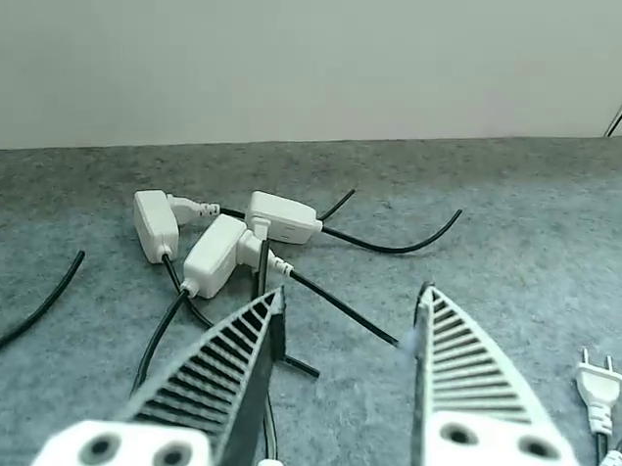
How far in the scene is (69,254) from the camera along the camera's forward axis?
29.6 cm

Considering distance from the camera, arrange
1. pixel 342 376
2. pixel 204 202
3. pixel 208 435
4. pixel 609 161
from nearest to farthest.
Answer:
pixel 208 435, pixel 342 376, pixel 204 202, pixel 609 161

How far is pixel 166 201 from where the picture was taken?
0.300 m

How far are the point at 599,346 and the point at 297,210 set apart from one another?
21.7cm

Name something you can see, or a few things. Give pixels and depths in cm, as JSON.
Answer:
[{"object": "grey carpet", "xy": [506, 194], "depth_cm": 43.5}, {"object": "loose two-prong plug", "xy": [595, 383], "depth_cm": 24.8}]

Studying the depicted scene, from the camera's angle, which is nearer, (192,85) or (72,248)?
(72,248)

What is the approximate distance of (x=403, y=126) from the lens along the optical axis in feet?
1.593

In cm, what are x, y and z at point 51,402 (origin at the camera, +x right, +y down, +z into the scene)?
(-12.4, 8.1, 21.2)

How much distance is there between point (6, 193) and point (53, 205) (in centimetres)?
4.2

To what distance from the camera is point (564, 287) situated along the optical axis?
33.1 centimetres

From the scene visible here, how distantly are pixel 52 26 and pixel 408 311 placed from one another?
1.108 feet

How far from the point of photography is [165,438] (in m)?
0.073

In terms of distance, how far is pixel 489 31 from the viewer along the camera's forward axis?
437 millimetres

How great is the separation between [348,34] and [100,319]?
1.033ft

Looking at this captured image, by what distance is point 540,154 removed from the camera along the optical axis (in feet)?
1.705

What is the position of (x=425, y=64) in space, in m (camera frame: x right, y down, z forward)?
(0.115, -0.169, 0.444)

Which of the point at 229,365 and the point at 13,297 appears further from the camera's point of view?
the point at 13,297

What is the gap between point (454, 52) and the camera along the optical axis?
1.450 ft
